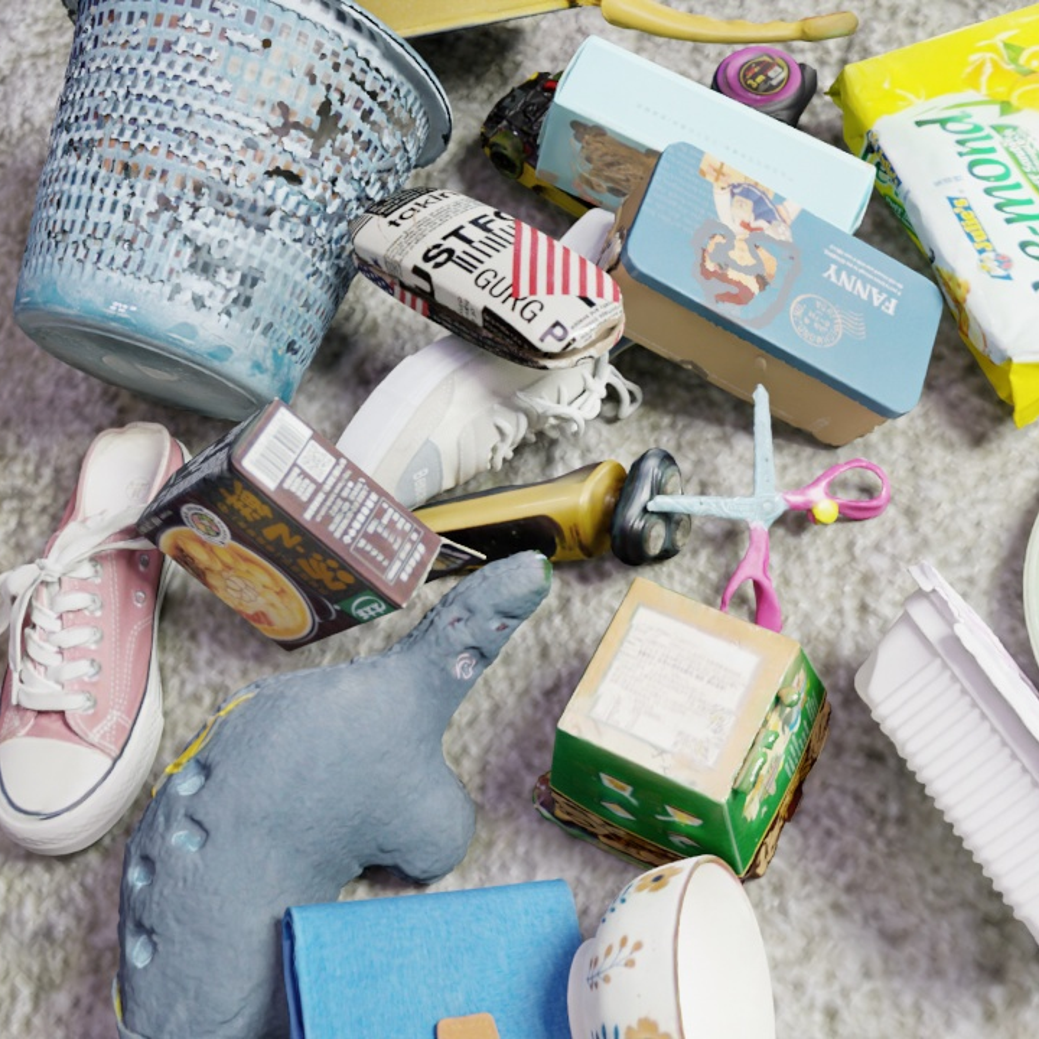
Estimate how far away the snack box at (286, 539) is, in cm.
62.9
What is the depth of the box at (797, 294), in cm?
67.5
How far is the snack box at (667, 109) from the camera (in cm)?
72.1
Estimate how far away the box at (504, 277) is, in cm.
65.1
